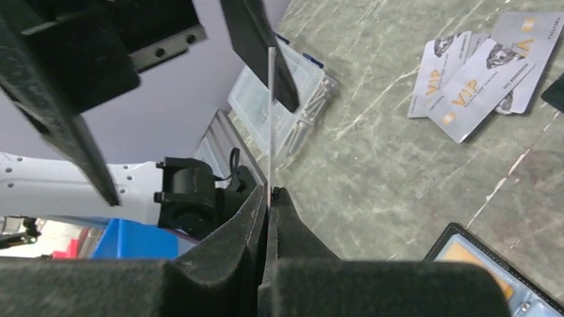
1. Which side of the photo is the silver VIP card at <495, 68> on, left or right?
right
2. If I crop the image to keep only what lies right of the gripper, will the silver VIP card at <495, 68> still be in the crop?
yes
